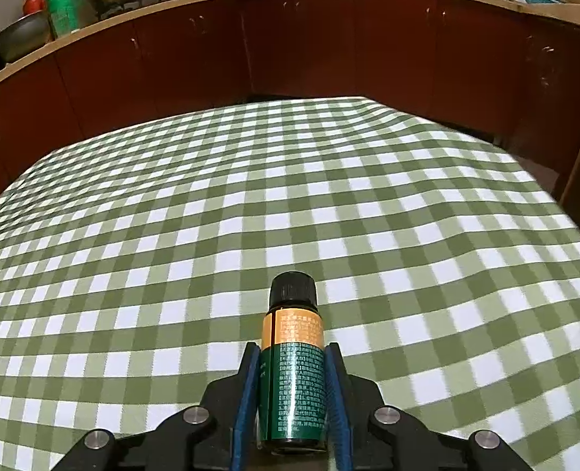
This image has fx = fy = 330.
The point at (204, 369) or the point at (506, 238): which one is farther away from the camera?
the point at (506, 238)
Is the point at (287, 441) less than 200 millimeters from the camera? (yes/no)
yes
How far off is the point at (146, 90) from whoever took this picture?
~1249 millimeters
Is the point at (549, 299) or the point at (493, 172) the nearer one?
the point at (549, 299)
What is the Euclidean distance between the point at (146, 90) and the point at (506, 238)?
~1463 millimeters
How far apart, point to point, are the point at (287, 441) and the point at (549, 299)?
~154 millimeters
